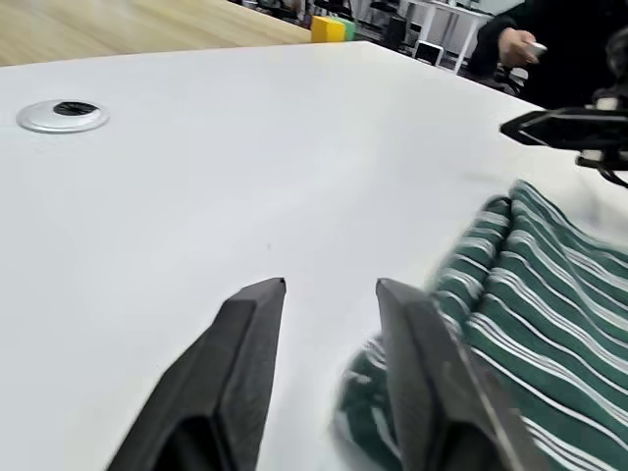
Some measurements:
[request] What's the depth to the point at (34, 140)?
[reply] 19.2 cm, roughly.
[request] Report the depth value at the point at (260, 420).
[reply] I'd say 7.0 cm.
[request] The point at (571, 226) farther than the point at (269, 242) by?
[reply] My estimate is 8.2 cm.
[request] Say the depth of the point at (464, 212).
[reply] The camera is 23.9 cm from the point at (464, 212).
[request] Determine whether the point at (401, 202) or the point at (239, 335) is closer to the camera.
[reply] The point at (239, 335) is nearer the lens.
